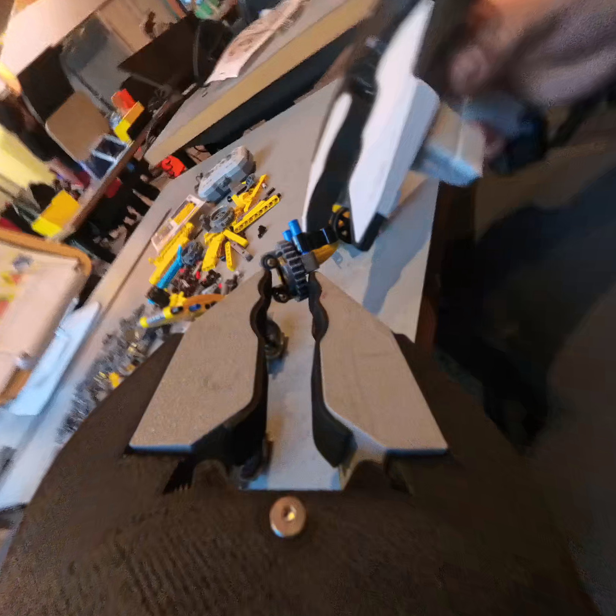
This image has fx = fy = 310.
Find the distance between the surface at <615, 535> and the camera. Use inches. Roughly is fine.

7 in

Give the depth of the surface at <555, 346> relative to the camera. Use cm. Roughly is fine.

24 cm

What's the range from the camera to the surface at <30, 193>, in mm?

2371 mm

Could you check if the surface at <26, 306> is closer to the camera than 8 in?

no

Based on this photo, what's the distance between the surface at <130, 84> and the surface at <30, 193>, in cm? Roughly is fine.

196 cm

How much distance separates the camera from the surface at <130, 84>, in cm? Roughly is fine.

340 cm

